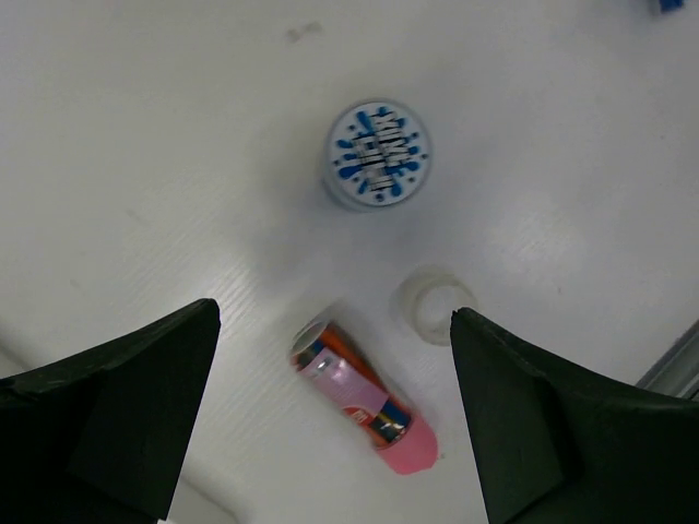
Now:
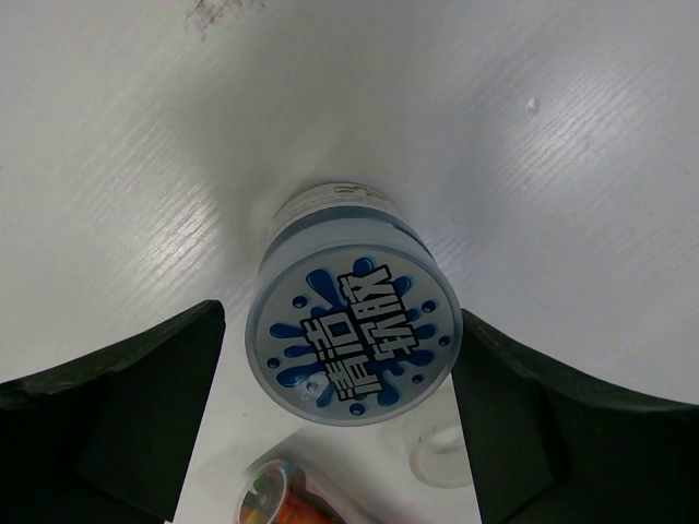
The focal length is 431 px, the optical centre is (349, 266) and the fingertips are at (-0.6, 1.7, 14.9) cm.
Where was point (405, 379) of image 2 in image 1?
[405, 179]
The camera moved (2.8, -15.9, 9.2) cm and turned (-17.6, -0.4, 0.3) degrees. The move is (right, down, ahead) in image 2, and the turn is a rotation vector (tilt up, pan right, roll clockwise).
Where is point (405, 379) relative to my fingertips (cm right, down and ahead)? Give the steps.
In image 1: (405, 179)
Lens distortion: small
Corrected for the turn = (405, 179) rotated by (17.6, 0.4, -0.3) degrees = (414, 26)
Parallax in y = 26 - 379 = -353 px
Pixels from centre = 26 - 266 = -240 px
Depth = (focal length × move down - pixels from centre × move ahead) / parallax = (431 × (-15.9) - (-240) × 9.2) / (-353) = (-6852.9 - (-2208)) / (-353) = -4644.9 / (-353) = 13.2 cm
Right of the camera = (x - centre x) × depth / focal length = (405 - 349) × 13.2 / 431 = 1.7 cm
Down from the camera = (y - centre y) × depth / focal length = (379 - 266) × 13.2 / 431 = 3.5 cm
Offset = (right, down, depth) - fingertips = (1.7, 3.5, 13.2) - (-0.6, 1.7, 14.9) = (2.3, 1.8, -1.7) cm
If I closed now, would that point be between the fingertips? maybe
